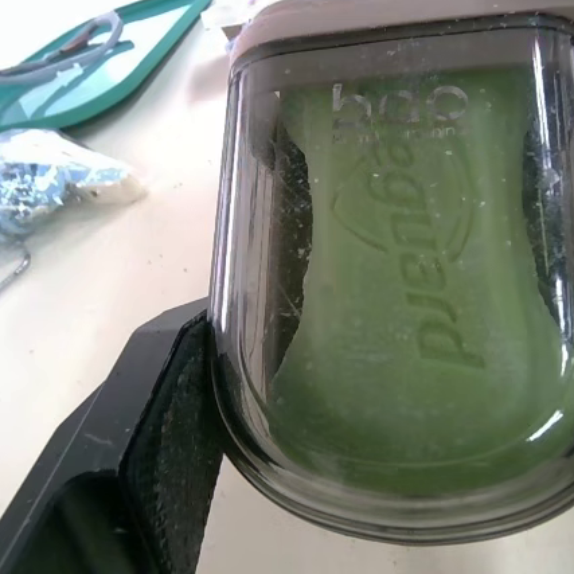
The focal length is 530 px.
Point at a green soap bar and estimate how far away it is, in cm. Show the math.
Location: (428, 379)
Edges: (401, 78), (434, 495)
Size in pixels = sqrt((434 - 401)**2 + (495 - 78)**2) = 418 px
Actual size ~ 6.3 cm
Depth = focal length * actual size / size in pixels = 530 * 6.3 / 418 = 8.0 cm
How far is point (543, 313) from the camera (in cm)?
7.2
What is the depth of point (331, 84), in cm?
8.8
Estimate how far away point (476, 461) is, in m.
0.069
